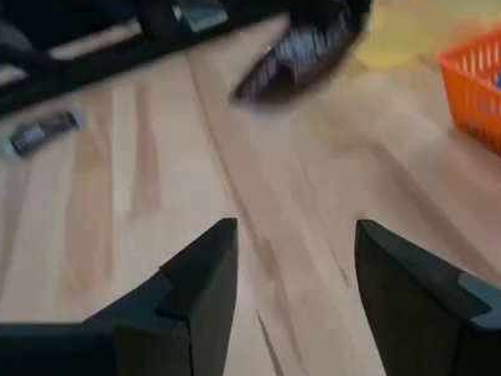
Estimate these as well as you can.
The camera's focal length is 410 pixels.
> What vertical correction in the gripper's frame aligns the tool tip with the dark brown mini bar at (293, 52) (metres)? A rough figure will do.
You'd move 0.05 metres up.
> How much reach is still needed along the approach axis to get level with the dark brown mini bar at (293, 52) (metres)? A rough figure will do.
Something like 0.04 metres.
